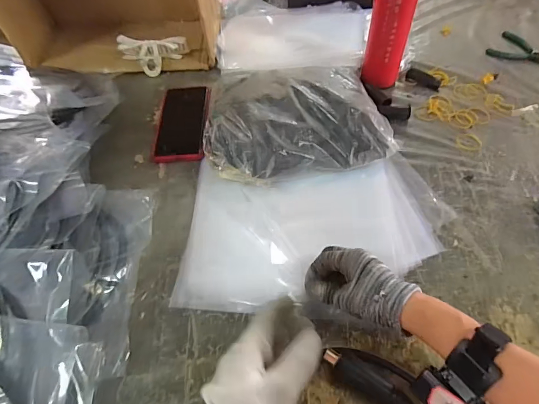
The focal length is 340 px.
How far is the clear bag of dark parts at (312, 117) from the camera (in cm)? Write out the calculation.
Endpoints: (203, 144), (390, 125)
True size ~ 28.1 cm
Size in pixels = sqrt((390 - 203)**2 + (144 - 125)**2) = 188 px
Depth = focal length * true size / size in pixels = 340 * 28.1 / 188 = 50.8 cm
